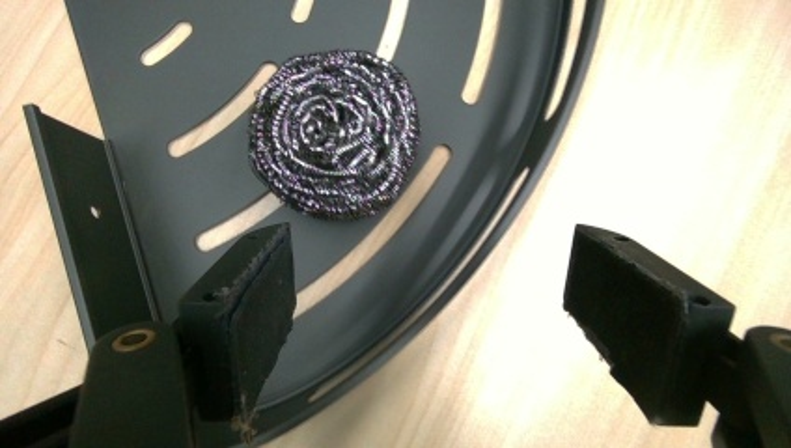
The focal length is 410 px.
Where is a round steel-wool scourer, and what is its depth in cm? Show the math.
Pixel: (333, 122)
Edge pixels: (250, 135), (418, 135)
Size in the image = 418 - 250 = 168 px
True size: about 5.5 cm
Depth = focal length * true size / size in the image = 410 * 5.5 / 168 = 13.4 cm
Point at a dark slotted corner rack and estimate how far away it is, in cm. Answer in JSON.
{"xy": [138, 200], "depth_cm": 16.5}
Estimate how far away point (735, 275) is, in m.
0.169
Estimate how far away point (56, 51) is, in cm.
17.0
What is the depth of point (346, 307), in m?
0.164
